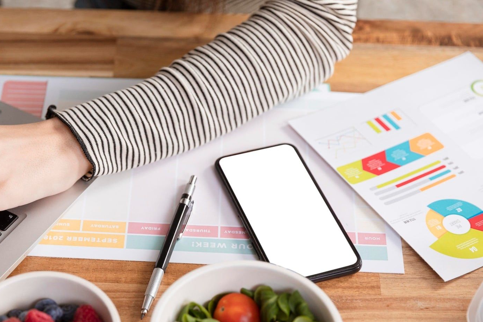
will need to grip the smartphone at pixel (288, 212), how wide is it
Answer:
0.073 m.
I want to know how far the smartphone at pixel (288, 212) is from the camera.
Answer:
0.698 m.
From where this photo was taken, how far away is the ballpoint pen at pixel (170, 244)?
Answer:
0.678 m.
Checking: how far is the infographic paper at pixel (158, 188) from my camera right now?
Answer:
0.737 m.
